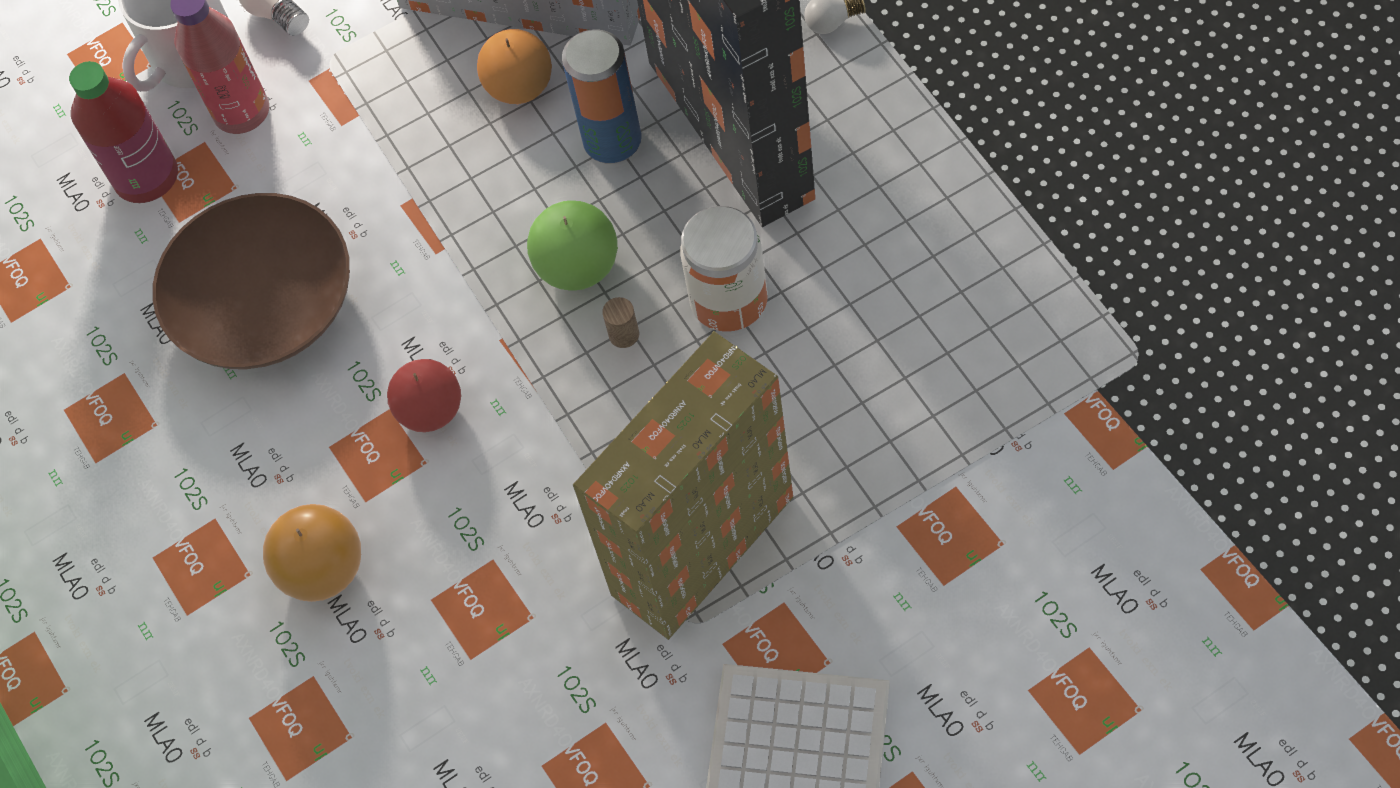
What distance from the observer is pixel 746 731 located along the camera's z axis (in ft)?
5.356

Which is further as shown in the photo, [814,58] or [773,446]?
[814,58]

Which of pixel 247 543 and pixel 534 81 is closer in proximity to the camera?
pixel 247 543

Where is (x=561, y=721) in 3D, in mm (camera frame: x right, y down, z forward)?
(-108, 256, 1667)

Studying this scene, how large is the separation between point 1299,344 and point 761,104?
1327 millimetres

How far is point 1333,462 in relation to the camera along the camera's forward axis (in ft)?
8.886

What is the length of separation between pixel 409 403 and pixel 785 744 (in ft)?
1.373

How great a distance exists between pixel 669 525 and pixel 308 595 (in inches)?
13.08

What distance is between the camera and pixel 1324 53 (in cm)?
298.9

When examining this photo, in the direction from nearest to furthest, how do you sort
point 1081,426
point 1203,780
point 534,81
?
point 1203,780 → point 1081,426 → point 534,81

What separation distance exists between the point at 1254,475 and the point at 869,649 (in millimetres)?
1191

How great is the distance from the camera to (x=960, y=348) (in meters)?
1.782

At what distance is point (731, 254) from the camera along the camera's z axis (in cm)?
172.1

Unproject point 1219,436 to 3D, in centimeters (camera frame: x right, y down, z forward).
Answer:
(66.8, 5.5, 273.9)

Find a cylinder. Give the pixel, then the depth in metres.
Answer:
(620, 322), 1.775 metres

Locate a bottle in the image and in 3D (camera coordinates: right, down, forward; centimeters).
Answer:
(219, 67), at (-42.0, -28.6, 186.3)

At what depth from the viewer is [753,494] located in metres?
1.649

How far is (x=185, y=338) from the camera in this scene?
5.997 ft

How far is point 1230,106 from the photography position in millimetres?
2963
